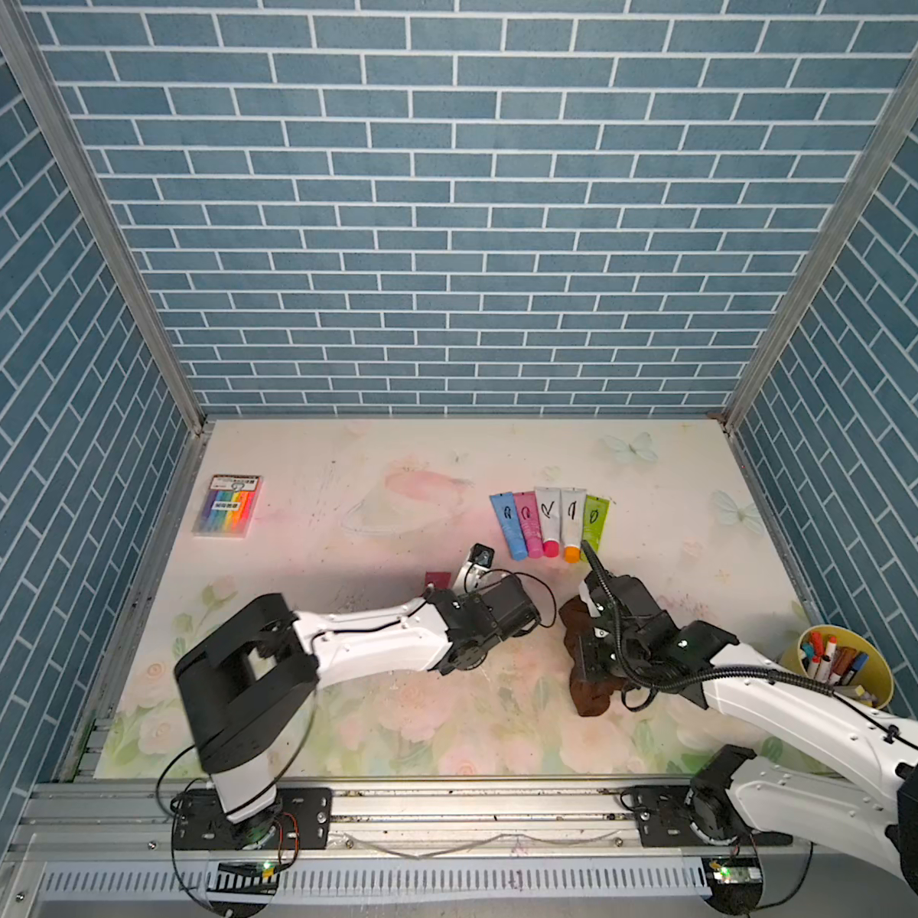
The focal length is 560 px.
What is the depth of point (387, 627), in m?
0.550
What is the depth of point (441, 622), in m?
0.605
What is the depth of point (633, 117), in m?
0.813
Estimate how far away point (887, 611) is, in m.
0.844
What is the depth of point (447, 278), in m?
1.014
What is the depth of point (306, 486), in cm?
111.2
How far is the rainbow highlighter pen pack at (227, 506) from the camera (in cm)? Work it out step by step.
Real size ≈ 12.5 cm
Edge pixels: (219, 537), (235, 474)
Size in the image = √((235 − 219)² + (537 − 474)²) = 65 px
Depth = focal length × real size ÷ size in the image = 560 × 12.5 ÷ 65 = 107.7 cm
